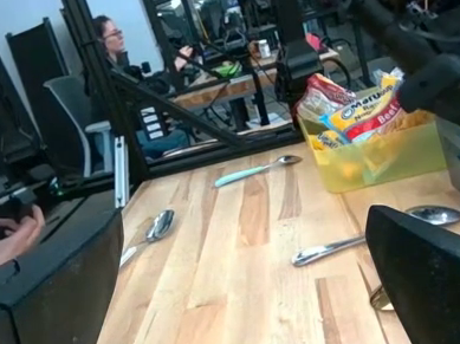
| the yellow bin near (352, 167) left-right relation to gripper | Right |
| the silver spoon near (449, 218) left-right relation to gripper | Right |
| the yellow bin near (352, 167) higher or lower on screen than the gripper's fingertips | Higher |
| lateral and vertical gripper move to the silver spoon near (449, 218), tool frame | 22.6 cm to the right and 13.4 cm down |
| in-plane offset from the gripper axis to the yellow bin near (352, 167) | 16.3 cm to the right and 12.4 cm down |
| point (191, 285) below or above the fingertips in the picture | Below |
